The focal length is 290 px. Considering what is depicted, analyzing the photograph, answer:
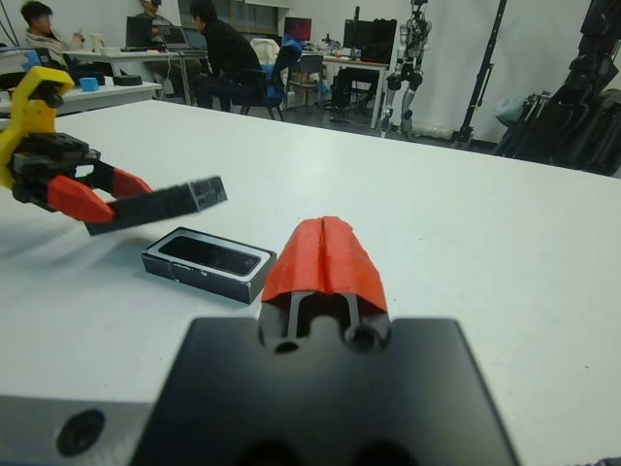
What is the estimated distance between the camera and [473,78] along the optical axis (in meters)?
2.78

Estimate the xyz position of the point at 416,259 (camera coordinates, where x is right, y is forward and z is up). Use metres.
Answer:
(0.102, 0.305, -0.009)

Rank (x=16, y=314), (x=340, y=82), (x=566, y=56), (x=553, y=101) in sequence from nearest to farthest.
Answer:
(x=16, y=314), (x=553, y=101), (x=566, y=56), (x=340, y=82)

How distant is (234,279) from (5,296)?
192 millimetres

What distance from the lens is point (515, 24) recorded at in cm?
246.1

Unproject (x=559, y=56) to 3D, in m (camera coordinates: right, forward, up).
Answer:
(2.079, 2.441, 1.689)

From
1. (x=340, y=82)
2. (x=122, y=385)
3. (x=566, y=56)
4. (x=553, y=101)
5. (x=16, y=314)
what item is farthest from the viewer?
(x=340, y=82)

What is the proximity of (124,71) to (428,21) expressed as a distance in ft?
8.88

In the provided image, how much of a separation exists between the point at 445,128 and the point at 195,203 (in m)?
3.44

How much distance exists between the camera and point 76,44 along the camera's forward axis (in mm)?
2587

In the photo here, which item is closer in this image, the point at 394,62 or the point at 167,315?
the point at 167,315

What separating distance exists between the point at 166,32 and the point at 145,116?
301.1cm

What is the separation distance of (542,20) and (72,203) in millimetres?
3544

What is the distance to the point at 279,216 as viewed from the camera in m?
0.36

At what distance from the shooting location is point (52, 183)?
9.30 inches

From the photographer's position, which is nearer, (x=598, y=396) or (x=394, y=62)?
(x=598, y=396)

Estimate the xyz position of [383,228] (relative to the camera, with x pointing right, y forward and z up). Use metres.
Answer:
(0.078, 0.352, 0.028)

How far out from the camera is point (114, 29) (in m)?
2.87

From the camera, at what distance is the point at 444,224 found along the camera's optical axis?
0.37 metres

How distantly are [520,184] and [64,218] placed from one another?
656 mm

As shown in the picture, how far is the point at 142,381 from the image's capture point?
0.18 m

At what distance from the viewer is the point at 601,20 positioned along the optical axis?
1.15m

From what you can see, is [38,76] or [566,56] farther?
[566,56]
